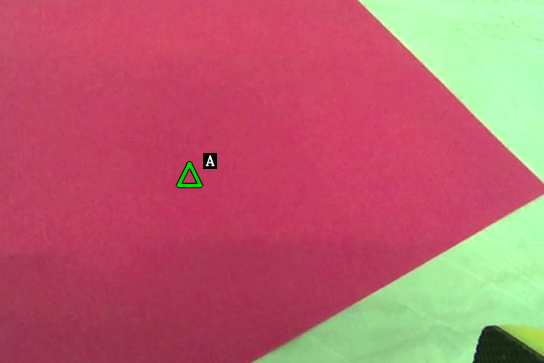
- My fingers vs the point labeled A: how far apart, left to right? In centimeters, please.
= 1.1 left
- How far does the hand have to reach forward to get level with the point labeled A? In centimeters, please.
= 8.4
